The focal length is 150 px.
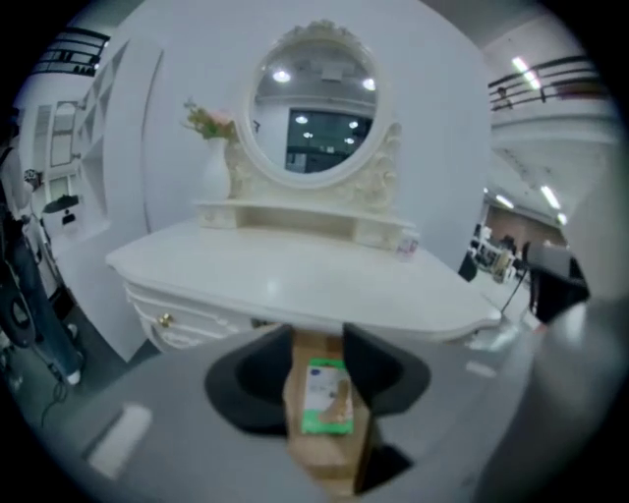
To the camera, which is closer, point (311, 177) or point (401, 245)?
point (401, 245)

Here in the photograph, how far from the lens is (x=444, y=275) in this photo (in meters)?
0.31

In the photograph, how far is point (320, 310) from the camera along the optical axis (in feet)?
0.62

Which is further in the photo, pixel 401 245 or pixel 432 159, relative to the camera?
pixel 432 159

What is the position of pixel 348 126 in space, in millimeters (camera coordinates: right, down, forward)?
(113, -434, 415)

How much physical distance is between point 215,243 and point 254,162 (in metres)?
0.31

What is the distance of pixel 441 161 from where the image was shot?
43.8cm

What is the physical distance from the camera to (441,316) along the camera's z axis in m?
0.18

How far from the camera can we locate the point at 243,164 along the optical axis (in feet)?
1.47

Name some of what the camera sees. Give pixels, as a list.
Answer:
- green-and-white packet (326, 396)

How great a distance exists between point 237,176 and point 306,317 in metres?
0.52

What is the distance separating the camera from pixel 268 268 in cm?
26.8

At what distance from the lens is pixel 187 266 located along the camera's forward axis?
23.3 centimetres

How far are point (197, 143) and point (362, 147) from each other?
26.57 inches

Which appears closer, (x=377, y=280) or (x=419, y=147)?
(x=377, y=280)

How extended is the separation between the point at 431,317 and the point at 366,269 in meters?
0.15

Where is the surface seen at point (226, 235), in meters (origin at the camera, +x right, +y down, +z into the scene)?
(-0.261, -0.048, 0.396)

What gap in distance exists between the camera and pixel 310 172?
1.556ft
